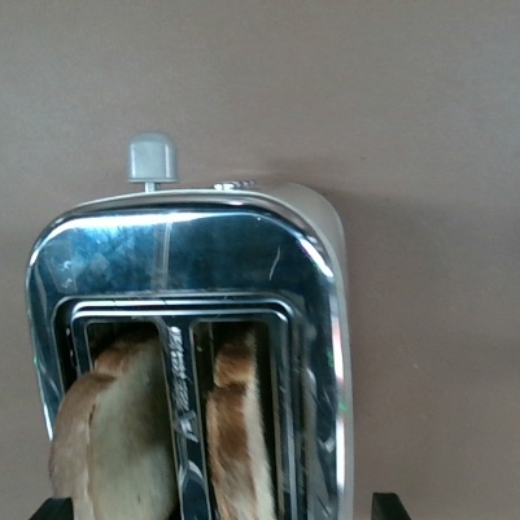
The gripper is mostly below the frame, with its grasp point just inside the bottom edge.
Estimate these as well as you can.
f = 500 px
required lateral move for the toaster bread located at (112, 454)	left
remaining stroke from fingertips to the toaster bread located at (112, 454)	5.8 centimeters
